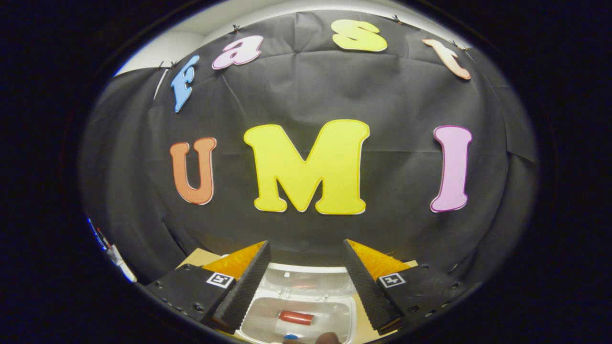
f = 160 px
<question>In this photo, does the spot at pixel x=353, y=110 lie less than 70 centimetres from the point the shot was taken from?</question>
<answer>Yep.</answer>
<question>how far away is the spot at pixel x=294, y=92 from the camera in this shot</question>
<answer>35.7 centimetres.</answer>
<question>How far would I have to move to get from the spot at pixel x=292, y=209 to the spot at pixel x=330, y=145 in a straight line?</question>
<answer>22.8 centimetres.</answer>
